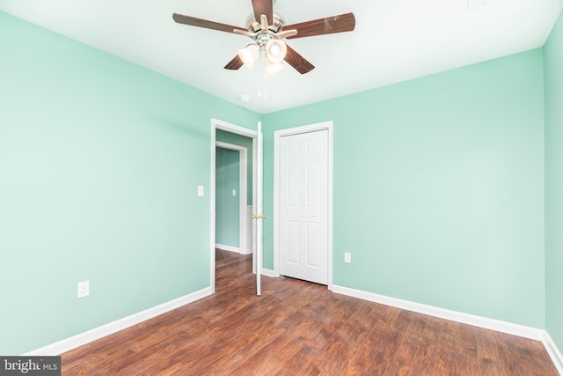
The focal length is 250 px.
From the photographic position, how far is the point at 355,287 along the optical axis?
298cm

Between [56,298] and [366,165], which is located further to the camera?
[366,165]

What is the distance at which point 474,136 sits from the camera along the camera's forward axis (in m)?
2.33

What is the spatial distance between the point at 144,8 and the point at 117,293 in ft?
7.31

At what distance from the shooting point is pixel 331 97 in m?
3.16

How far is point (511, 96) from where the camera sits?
7.16ft

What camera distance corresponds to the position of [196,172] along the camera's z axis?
2.88m

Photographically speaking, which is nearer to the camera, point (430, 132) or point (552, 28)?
point (552, 28)

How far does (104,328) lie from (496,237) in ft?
11.3

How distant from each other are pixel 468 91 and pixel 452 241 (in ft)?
4.64

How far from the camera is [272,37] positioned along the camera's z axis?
5.11ft

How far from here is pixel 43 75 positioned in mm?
1842

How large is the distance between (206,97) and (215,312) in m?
2.38

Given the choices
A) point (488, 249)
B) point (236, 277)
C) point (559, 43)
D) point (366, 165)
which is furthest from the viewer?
point (236, 277)

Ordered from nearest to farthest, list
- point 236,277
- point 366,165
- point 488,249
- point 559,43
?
point 559,43 < point 488,249 < point 366,165 < point 236,277

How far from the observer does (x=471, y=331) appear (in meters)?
2.21

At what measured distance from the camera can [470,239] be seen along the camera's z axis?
234 cm

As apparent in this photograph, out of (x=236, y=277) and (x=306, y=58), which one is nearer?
(x=306, y=58)

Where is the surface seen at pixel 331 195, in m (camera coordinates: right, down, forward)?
(0.62, 0.09, 3.17)

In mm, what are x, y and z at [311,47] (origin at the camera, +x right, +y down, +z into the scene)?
(248, -1142, 2068)

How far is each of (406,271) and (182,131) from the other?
111 inches

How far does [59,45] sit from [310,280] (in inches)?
136

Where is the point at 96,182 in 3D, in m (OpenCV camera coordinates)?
(-1.53, -0.04, 2.10)
